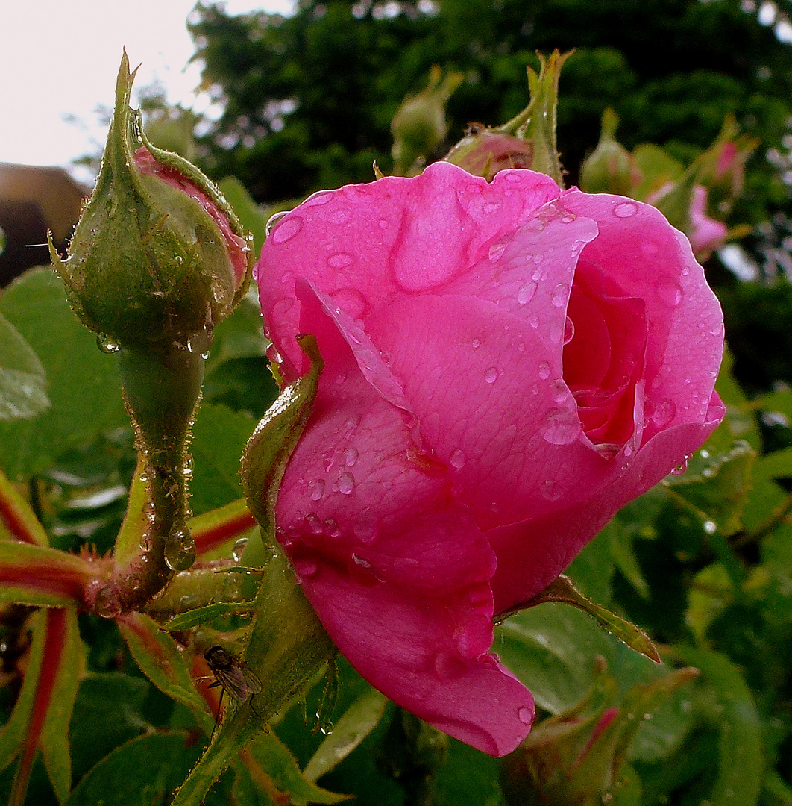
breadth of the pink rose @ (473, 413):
0.04 m
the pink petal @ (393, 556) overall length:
0.04 m
